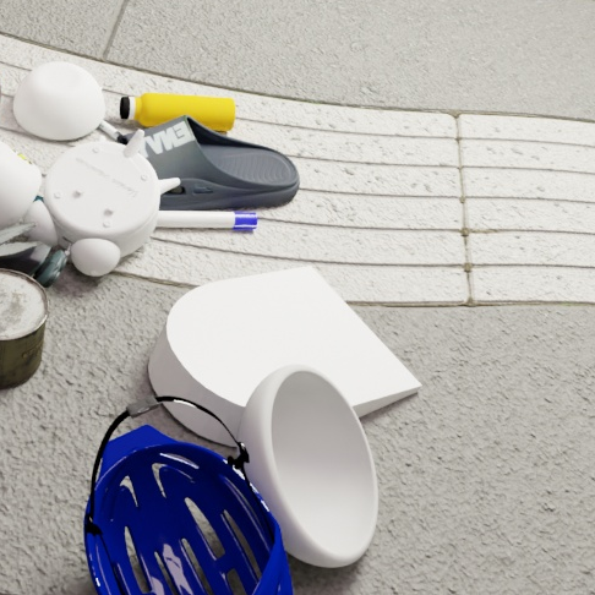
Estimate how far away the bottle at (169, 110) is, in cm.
142.2
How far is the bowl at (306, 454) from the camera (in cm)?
99.2
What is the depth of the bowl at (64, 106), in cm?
137.9
